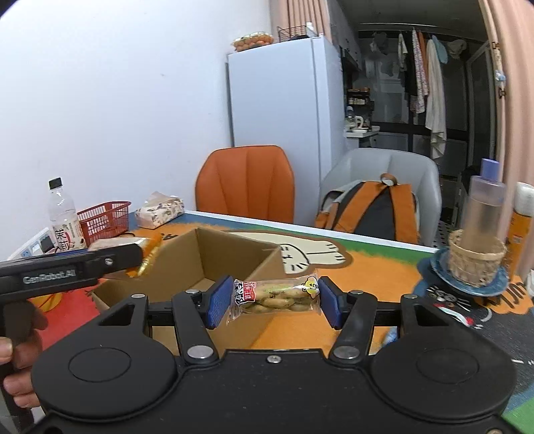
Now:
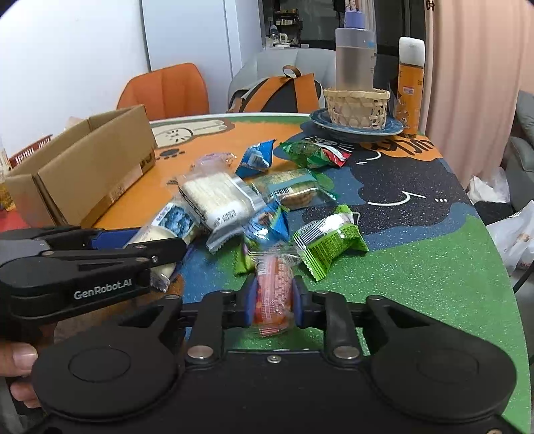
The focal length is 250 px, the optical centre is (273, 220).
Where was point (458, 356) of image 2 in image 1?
on the gripper
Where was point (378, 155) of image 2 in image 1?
[489, 314]
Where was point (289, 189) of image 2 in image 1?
hidden
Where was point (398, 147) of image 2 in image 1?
[501, 298]
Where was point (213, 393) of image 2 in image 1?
on the gripper
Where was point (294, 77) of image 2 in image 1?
[390, 185]
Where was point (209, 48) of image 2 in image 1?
[298, 134]
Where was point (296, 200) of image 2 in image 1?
hidden
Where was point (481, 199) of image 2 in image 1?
out of view
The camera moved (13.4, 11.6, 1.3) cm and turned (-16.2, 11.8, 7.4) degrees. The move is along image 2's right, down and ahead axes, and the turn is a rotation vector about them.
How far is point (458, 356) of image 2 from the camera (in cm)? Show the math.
Same point in image 1: it moves with the camera, so can't triangulate
Depth by eye ≈ 4.4 cm
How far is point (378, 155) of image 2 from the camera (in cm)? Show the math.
Same point in image 1: (489, 314)
Lens distortion: too large to triangulate
Depth by eye ≈ 33.9 cm
